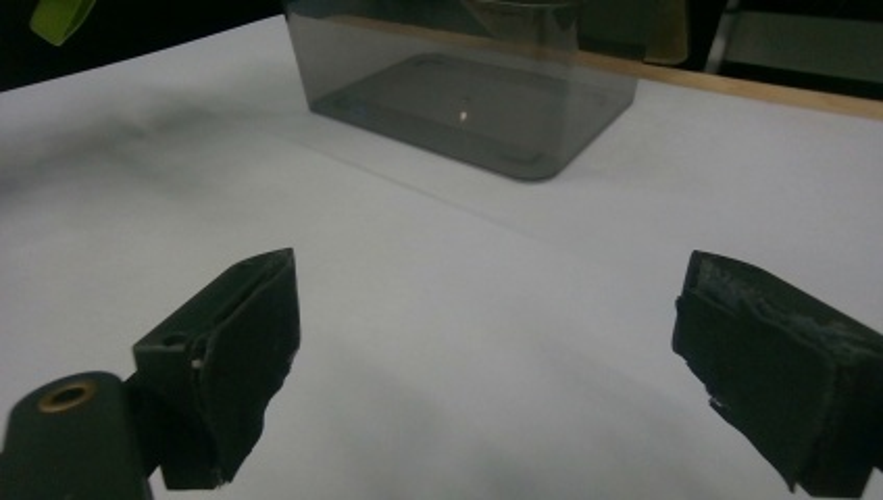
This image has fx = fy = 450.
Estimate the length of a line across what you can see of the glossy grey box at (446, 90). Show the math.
Physical span ≈ 25.1 cm
Endpoints: (305, 90), (634, 90)
Span in the image = 634 - 305 = 329 px
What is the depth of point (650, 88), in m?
0.374
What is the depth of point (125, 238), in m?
0.255
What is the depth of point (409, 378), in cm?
17.7
